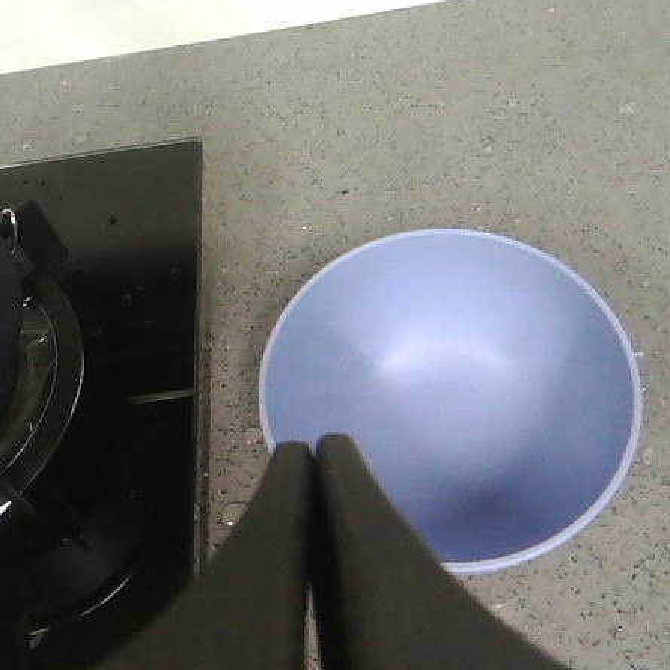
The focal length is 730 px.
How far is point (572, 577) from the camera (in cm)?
31.8
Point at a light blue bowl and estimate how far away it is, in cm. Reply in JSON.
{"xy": [475, 368], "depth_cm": 36.8}
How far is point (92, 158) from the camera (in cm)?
49.3
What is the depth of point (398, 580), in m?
0.075
